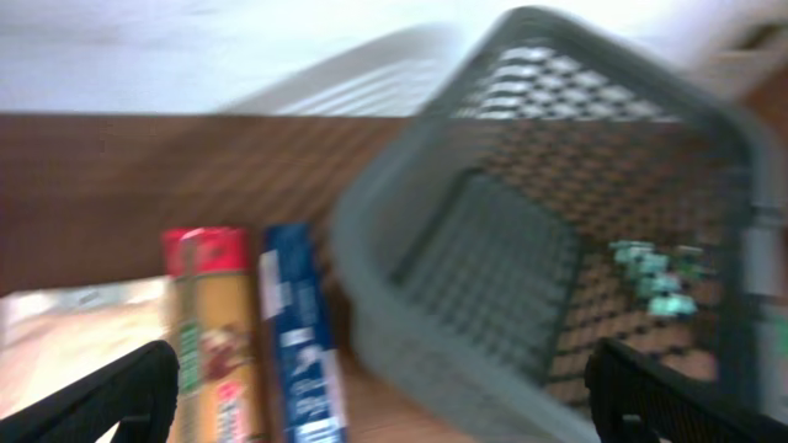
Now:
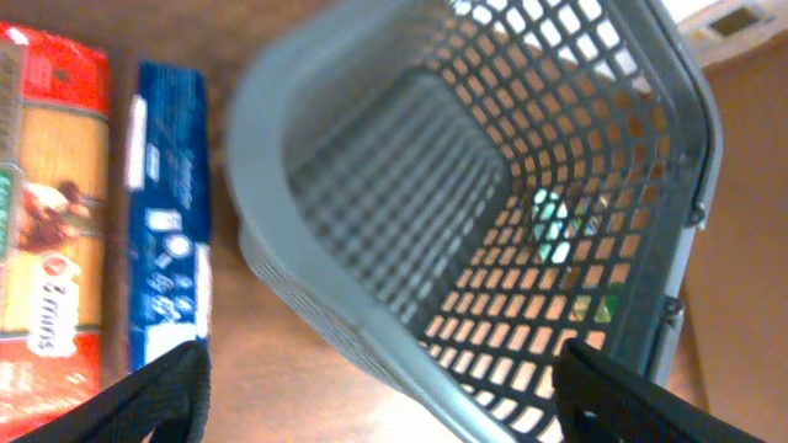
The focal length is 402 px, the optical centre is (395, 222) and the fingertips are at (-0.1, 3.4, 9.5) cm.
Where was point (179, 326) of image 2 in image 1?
[319, 421]
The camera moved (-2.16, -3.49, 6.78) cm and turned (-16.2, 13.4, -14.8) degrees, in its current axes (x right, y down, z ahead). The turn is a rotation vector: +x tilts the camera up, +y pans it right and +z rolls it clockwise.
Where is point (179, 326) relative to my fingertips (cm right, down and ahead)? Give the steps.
Same point in image 1: (319, 421)
Lens distortion: small
Without the rotation = (319, 421) rotated by (16.2, -13.4, 14.8) degrees = (192, 268)
Parallax in y = 268 - 326 = -58 px
Pixels from centre = 268 - 222 = 46 px
Depth = (focal length · move down - pixels from centre · move ahead) / parallax = (402 · (-3.49) - 46 · 6.78) / (-58) = (-1402.98 - 311.88) / (-58) = -1714.86 / (-58) = 29.6 cm
Right of the camera ≈ -16.1 cm
Down from the camera ≈ 7.8 cm
From the fingertips = (right, down, depth) - fingertips = (-16.1, 7.8, 29.6) - (-0.1, 3.4, 9.5) = (-16.0, 4.4, 20.1) cm
Between the fingers? no
